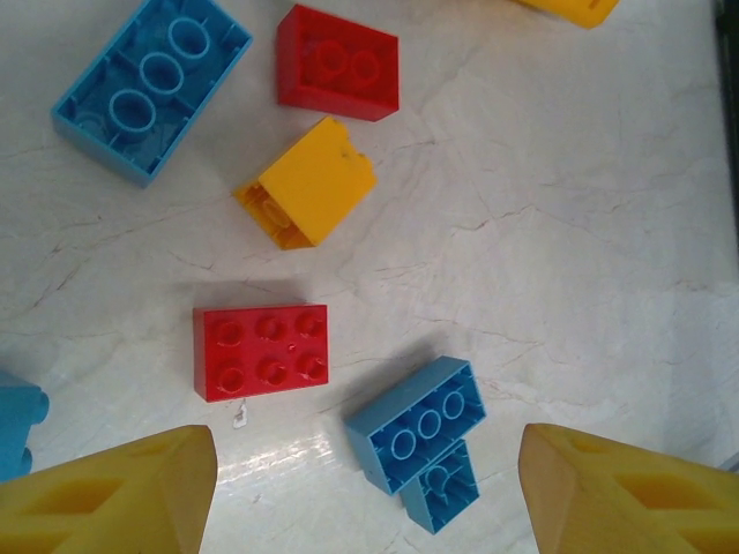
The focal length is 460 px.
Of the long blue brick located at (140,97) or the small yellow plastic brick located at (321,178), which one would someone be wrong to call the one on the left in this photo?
The small yellow plastic brick
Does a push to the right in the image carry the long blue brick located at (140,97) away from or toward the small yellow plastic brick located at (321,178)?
Toward
